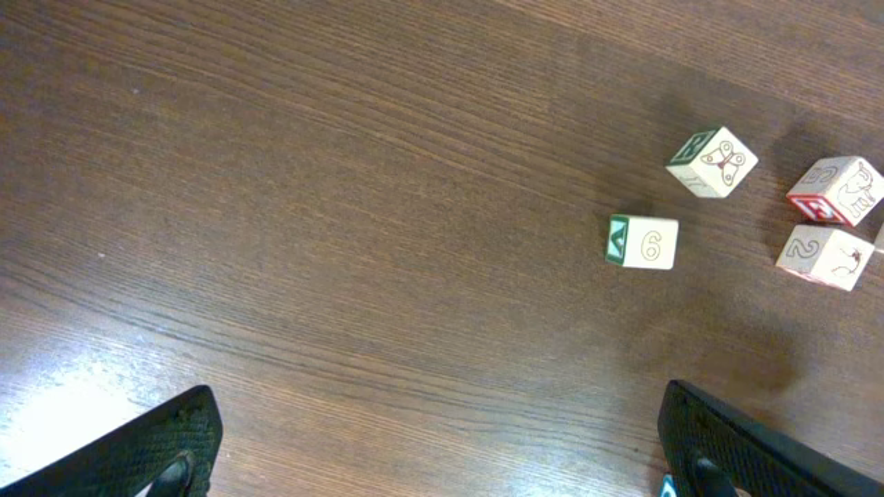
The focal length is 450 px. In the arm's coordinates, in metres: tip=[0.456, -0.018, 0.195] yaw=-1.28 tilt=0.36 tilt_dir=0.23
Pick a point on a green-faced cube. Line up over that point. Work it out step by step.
Green-faced cube: at (710, 164)
Where the gripper would land: (434, 271)
Offset right in the picture ≈ 0.161 m
Offset up in the picture ≈ 0.070 m
Picture right, in the arm's axes = (cos(yaw), sin(yaw)) = (cos(-1.28), sin(-1.28)) = (0.287, -0.958)
Picture up, in the arm's axes = (-sin(yaw), cos(yaw)) = (0.958, 0.287)
Move = offset right · picture right + offset up · picture up = 0.161 · (0.287, -0.958) + 0.070 · (0.958, 0.287) = (0.113, -0.134) m
Goal = tip + move = (0.456, -0.018) + (0.113, -0.134) = (0.569, -0.152) m
Distance to move = √(0.113² + (-0.134)²) = 0.175 m
Lined up before the move (within 0.02 m)? 0.175 ≥ 0.02, so no
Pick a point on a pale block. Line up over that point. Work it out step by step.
Pale block: at (823, 256)
Where the gripper would land: (434, 271)
Offset right in the picture ≈ 0.238 m
Offset up in the picture ≈ 0.017 m
Picture right, in the arm's axes = (cos(yaw), sin(yaw)) = (cos(-1.28), sin(-1.28)) = (0.287, -0.958)
Picture up, in the arm's axes = (-sin(yaw), cos(yaw)) = (0.958, 0.287)
Move = offset right · picture right + offset up · picture up = 0.238 · (0.287, -0.958) + 0.017 · (0.958, 0.287) = (0.085, -0.223) m
Goal = tip + move = (0.456, -0.018) + (0.085, -0.223) = (0.541, -0.241) m
Distance to move = √(0.085² + (-0.223)²) = 0.239 m
Lined up before the move (within 0.02 m)? 0.239 ≥ 0.02, so no
